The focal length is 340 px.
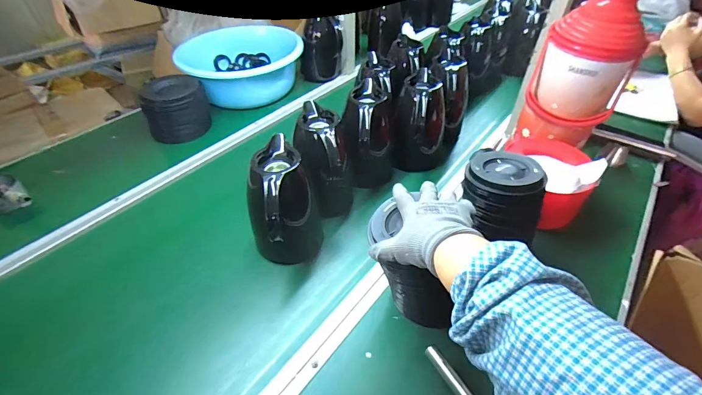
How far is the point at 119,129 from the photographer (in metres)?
0.96

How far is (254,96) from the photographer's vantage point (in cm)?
104.8

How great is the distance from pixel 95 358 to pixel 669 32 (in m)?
1.75

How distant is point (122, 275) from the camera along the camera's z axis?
77.4 cm

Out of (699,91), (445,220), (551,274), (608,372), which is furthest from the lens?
(699,91)

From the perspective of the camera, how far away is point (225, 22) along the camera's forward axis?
172.8 cm

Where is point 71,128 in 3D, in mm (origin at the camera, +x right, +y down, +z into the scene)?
(-1000, -245, 1230)

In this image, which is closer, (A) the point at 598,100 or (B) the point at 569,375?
(B) the point at 569,375

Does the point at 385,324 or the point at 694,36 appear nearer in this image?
the point at 385,324

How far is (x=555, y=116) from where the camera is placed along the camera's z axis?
721mm

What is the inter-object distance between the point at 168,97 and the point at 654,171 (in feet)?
3.97

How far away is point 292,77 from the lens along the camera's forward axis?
1.10m

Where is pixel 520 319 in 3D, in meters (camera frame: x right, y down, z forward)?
(0.116, 0.084, 0.236)

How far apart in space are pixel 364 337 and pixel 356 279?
0.349 feet

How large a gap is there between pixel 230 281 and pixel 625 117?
48.29 inches

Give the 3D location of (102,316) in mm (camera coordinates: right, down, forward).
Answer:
(-514, 246, 711)

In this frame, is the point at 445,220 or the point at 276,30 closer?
the point at 445,220

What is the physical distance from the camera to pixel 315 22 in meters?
1.08

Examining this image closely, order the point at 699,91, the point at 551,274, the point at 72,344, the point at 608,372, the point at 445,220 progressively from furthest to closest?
the point at 699,91, the point at 72,344, the point at 445,220, the point at 551,274, the point at 608,372

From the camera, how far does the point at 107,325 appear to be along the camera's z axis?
71.2 cm

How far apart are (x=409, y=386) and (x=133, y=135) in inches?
38.49

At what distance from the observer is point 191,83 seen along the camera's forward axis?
92.2 centimetres

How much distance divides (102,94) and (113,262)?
89.7cm
